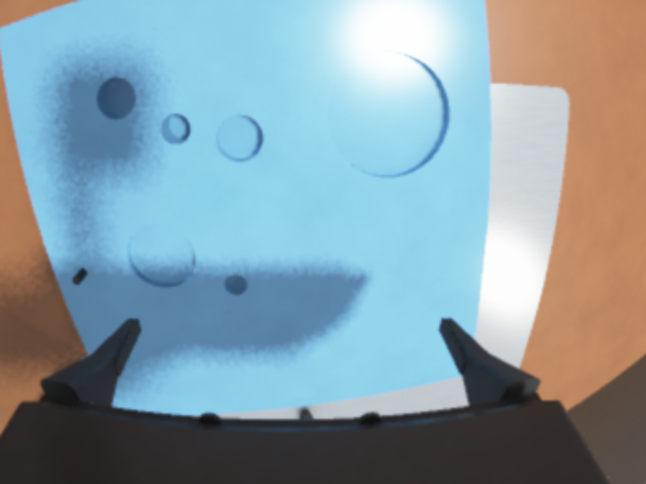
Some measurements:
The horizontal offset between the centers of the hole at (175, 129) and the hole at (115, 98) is 2.8 centimeters.
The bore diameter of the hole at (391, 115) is 5.2 centimeters.
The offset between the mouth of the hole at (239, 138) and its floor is 0.7 centimeters.
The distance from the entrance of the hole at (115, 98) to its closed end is 0.9 centimeters.
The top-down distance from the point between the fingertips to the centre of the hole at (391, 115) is 7.7 centimeters.
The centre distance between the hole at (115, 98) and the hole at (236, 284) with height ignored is 9.4 centimeters.
